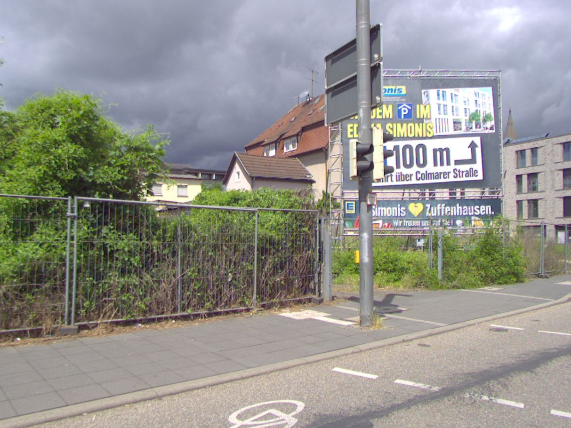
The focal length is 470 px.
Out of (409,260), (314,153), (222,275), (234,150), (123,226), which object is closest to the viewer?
(123,226)

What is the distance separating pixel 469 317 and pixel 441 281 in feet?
16.9

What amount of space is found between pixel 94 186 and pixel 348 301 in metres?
5.73

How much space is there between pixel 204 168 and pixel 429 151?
53534 mm

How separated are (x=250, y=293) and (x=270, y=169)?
2138 centimetres

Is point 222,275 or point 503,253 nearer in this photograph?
point 222,275

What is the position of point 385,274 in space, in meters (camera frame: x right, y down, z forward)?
(2.98, 1.75, 14.25)

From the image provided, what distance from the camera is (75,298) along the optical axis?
21.9 ft

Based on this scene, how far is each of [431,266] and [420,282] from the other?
2.00 feet

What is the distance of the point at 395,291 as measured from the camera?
12246 mm

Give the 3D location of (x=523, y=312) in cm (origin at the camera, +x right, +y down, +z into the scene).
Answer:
(472, 190, 970)

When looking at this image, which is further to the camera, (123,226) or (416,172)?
(416,172)

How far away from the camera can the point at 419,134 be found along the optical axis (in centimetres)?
1783

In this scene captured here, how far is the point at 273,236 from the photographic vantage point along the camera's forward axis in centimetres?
956

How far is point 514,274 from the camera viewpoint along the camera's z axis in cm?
1517

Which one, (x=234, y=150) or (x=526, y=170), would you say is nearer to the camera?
(x=234, y=150)

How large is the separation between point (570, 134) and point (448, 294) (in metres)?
59.5

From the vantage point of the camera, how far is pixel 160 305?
24.8ft

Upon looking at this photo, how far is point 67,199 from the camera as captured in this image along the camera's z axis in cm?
740

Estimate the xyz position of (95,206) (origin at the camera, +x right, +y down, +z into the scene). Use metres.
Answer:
(-3.24, -0.12, 7.71)

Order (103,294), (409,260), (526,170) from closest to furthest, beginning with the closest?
1. (103,294)
2. (409,260)
3. (526,170)

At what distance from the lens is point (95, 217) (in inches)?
301

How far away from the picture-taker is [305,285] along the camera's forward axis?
10527 mm
